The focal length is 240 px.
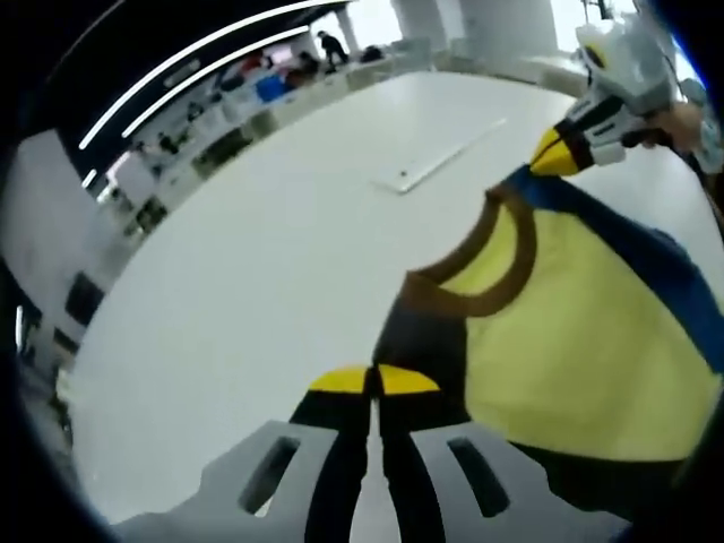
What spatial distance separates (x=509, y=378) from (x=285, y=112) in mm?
2171

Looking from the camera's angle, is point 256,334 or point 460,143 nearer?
point 256,334

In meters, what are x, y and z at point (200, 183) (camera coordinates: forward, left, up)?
(1.512, 1.382, 0.662)

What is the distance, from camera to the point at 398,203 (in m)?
0.25

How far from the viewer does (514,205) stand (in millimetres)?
193

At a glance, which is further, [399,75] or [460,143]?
[399,75]

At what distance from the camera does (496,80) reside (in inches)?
21.49

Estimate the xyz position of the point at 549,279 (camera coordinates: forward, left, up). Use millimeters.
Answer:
(145, -134, -11)

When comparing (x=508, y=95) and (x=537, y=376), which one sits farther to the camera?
(x=508, y=95)

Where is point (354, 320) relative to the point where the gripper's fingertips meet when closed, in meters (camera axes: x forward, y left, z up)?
(0.056, 0.010, 0.008)

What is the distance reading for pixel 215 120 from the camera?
1365 mm

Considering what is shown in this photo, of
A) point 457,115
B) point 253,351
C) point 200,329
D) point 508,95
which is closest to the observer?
point 253,351

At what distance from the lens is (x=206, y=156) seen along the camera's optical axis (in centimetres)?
210.3

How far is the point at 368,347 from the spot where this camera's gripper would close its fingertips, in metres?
0.04

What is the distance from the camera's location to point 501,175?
24.1 centimetres

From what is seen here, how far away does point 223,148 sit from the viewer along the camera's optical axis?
218.1cm

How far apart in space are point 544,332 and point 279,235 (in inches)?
11.03

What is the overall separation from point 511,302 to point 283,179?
377 millimetres

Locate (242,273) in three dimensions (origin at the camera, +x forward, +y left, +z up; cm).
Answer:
(25.1, 14.9, -0.9)

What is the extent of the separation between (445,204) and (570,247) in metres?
0.13

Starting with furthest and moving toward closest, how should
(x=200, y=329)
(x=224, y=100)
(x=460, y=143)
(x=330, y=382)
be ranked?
(x=224, y=100)
(x=460, y=143)
(x=200, y=329)
(x=330, y=382)

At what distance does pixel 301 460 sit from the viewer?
4.7 cm

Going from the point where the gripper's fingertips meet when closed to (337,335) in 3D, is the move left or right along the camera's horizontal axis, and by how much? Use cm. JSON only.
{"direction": "left", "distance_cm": 2.3}

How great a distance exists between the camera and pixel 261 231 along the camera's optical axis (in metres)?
0.29

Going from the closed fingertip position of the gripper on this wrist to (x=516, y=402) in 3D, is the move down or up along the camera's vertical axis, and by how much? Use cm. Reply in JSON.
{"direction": "down", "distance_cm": 2.9}

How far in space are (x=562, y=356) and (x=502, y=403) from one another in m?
0.05

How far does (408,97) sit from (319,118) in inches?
9.97
